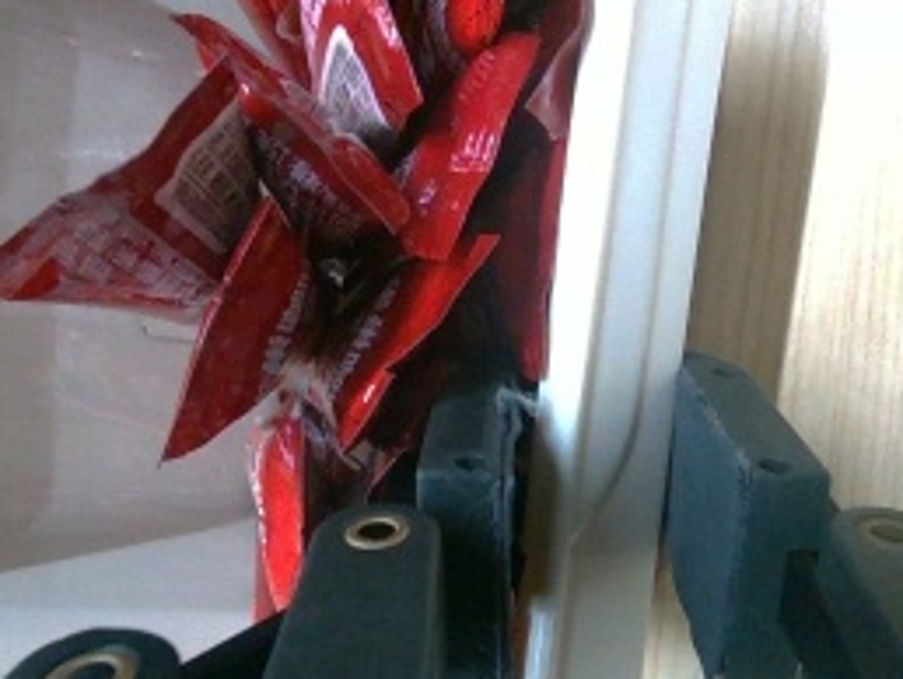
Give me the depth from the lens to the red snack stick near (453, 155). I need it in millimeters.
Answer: 96 mm
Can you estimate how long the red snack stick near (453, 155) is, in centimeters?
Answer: 2.9 cm
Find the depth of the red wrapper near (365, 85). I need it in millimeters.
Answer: 101 mm
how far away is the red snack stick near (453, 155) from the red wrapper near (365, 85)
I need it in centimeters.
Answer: 1.7 cm
